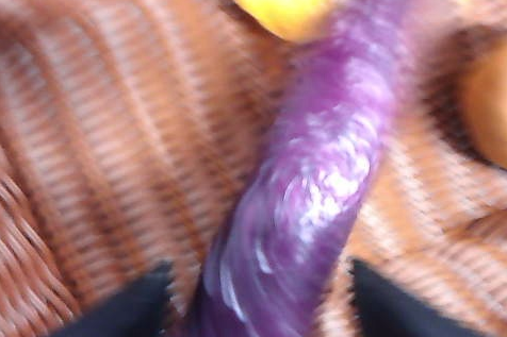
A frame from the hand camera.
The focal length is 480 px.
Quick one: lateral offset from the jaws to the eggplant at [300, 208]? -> 0.009 meters to the right
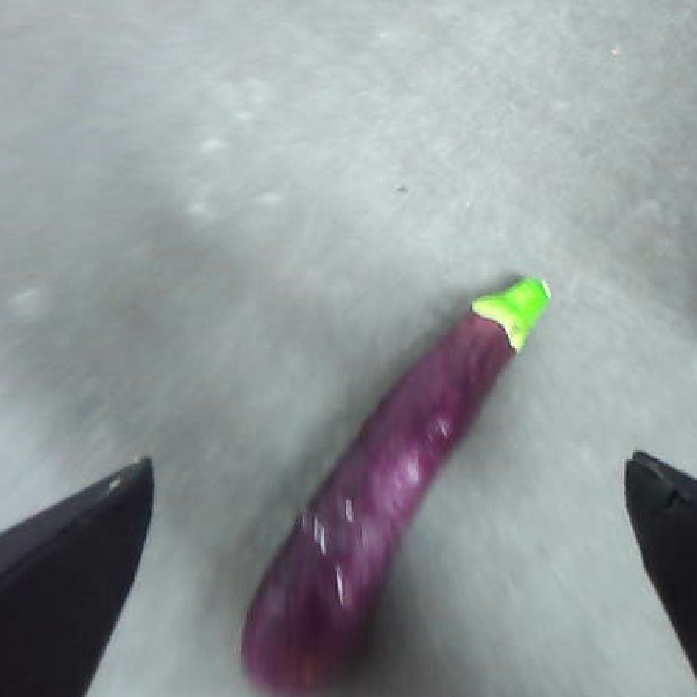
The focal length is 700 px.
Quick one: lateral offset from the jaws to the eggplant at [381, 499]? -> 0.004 meters to the left
